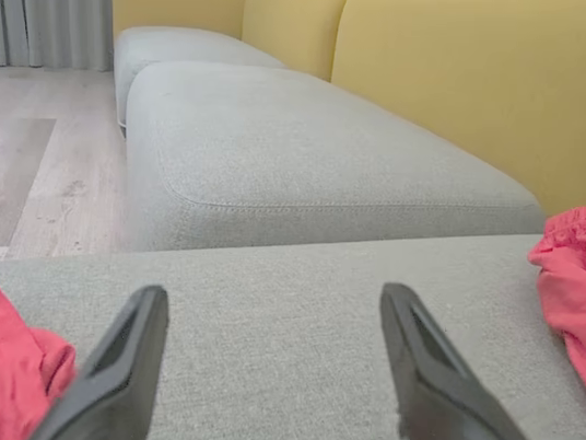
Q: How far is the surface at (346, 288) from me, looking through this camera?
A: 0.364 m
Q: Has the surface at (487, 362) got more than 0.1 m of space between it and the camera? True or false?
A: True
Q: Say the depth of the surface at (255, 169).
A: 0.680 m
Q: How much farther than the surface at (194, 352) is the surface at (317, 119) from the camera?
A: 0.646 m
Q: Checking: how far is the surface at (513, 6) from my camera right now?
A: 0.932 m
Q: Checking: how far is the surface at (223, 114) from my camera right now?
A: 0.890 m
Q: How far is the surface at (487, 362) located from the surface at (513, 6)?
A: 0.817 m
